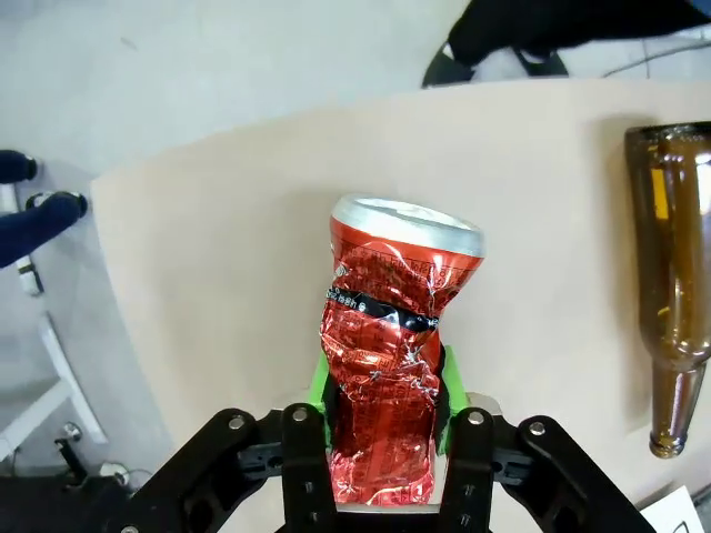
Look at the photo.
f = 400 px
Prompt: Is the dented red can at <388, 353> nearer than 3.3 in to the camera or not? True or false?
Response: false

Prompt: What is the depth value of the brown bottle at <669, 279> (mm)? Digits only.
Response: 146

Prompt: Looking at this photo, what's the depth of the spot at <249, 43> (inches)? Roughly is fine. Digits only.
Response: 35

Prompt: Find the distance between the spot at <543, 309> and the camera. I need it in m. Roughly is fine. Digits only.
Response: 0.19

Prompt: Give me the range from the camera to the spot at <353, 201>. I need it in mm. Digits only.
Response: 135

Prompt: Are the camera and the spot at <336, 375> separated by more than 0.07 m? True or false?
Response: true

